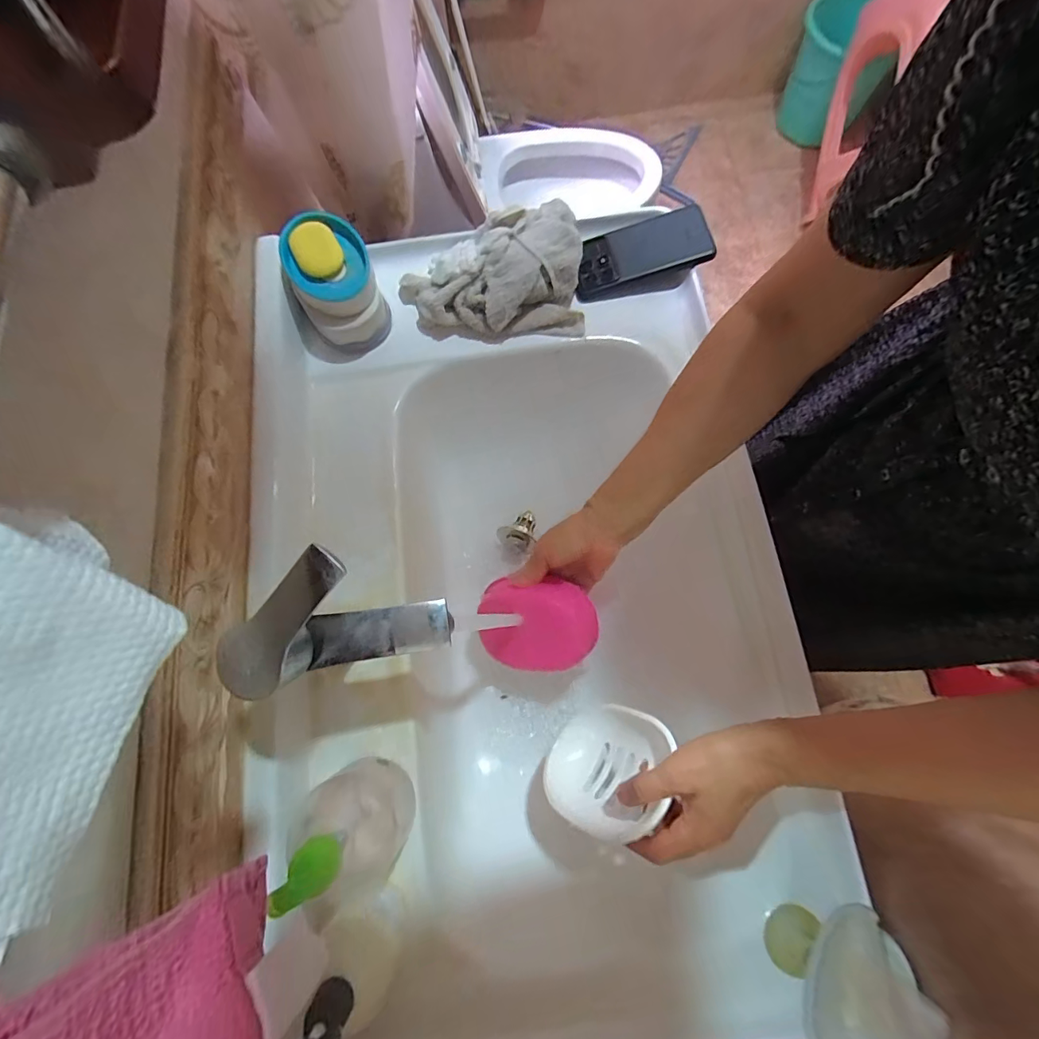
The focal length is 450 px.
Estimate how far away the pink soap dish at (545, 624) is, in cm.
48.7
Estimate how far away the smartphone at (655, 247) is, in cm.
53.3
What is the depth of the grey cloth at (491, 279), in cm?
52.0
